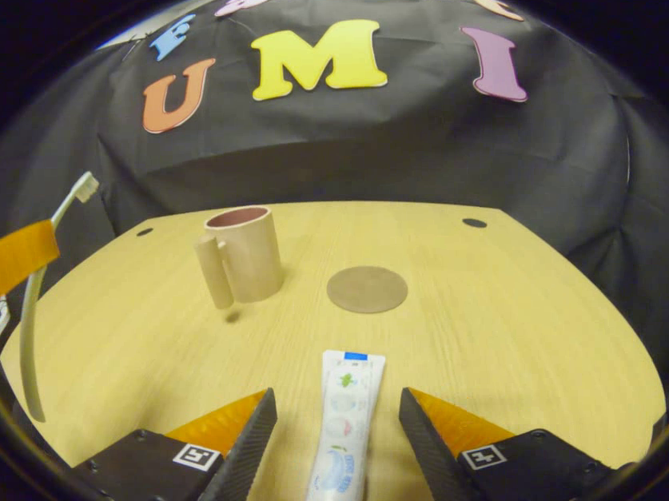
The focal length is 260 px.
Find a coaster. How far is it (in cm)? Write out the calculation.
Location: (367, 289)
Edges: (327, 289), (408, 289)
Size in pixels = 408 - 327 = 81 px
Real size ≈ 9.0 cm
Depth = focal length * real size / size in pixels = 260 * 9.0 / 81 = 28.9 cm
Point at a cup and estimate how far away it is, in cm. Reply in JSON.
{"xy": [247, 253], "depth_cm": 23.9}
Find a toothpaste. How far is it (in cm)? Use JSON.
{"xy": [343, 437], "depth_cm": 13.3}
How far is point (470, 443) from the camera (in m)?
0.077
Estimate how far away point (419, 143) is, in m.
0.478
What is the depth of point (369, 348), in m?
0.211
